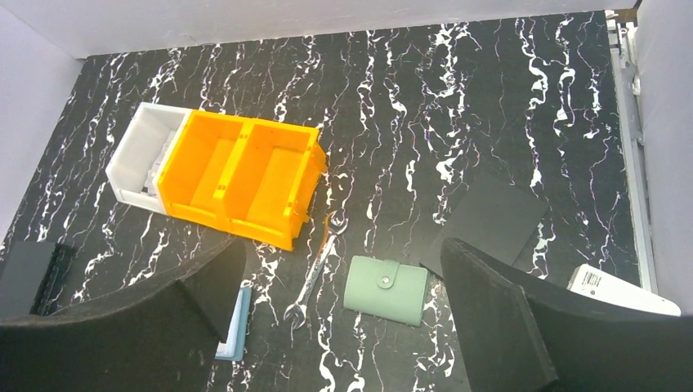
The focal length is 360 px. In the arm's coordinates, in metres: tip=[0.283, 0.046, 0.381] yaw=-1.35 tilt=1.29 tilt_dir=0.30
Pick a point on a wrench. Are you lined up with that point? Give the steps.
Wrench: at (335, 222)
Going straight down, the gripper lands at: (406, 314)
Offset right in the picture: about -0.101 m
Offset up in the picture: about 0.142 m
Picture right, in the arm's axes = (cos(yaw), sin(yaw)) = (cos(-1.35), sin(-1.35)) = (0.219, -0.976)
Picture up, in the arm's axes = (-sin(yaw), cos(yaw)) = (0.976, 0.219)
Move = offset right * picture right + offset up * picture up = -0.101 * (0.219, -0.976) + 0.142 * (0.976, 0.219) = (0.116, 0.130) m
Goal = tip + move = (0.283, 0.046) + (0.116, 0.130) = (0.399, 0.176) m
Distance to move = sqrt(0.116^2 + 0.130^2) = 0.174 m
Lined up (within 0.02 m)? 0.174 >= 0.02, so no
